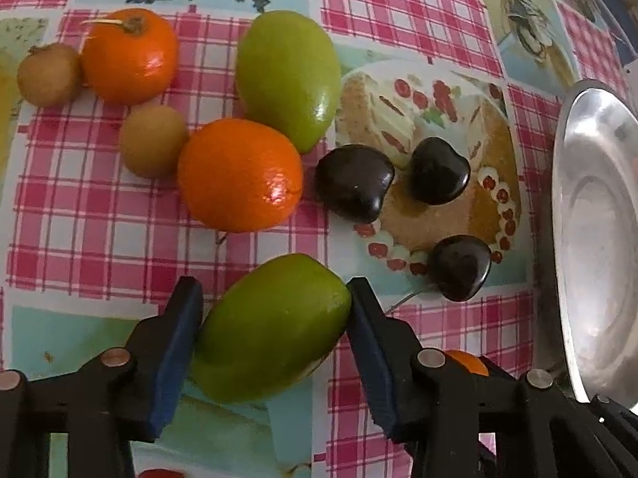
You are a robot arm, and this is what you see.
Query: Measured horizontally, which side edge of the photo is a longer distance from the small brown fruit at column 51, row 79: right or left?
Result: Right.
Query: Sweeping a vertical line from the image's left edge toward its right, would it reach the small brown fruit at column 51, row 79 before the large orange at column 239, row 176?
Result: Yes.
